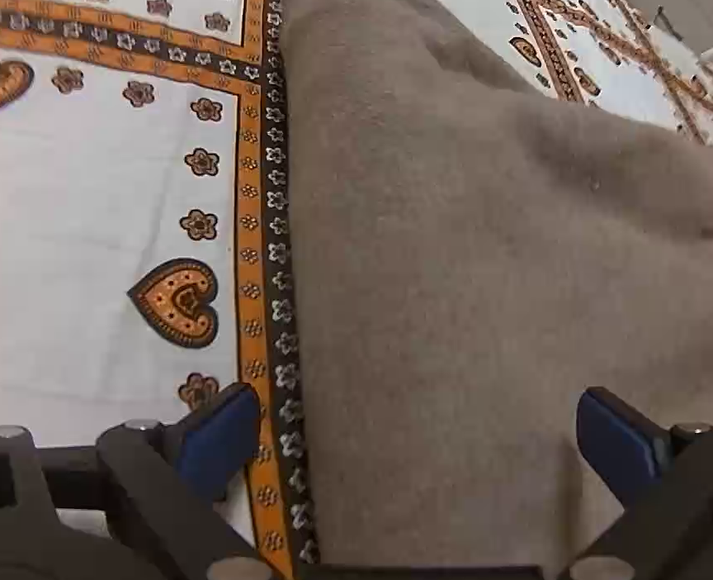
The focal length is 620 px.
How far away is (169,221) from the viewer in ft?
0.562

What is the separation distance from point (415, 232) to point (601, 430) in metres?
0.068

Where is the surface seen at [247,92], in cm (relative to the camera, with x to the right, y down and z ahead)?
(-4.0, -7.1, 21.3)

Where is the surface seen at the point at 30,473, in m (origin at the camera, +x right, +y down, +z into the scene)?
(-0.050, 0.028, 0.082)

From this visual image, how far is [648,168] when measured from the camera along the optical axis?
238 millimetres

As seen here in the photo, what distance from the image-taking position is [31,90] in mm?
165

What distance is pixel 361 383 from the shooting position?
0.141 m

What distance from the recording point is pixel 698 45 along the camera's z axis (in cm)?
90.3

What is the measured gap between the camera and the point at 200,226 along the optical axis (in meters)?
0.176

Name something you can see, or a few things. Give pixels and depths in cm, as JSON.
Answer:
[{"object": "folded grey pants", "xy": [488, 237], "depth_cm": 17.2}]

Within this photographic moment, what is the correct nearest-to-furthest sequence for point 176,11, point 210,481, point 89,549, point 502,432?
point 89,549 < point 210,481 < point 502,432 < point 176,11

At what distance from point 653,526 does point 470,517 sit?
6.8 centimetres

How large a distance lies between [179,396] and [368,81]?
103 millimetres

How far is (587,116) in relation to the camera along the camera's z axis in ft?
0.736

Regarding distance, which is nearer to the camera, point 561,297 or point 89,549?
point 89,549

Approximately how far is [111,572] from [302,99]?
15.6cm

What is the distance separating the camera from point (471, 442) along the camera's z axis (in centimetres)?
13.9

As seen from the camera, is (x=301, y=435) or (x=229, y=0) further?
(x=229, y=0)
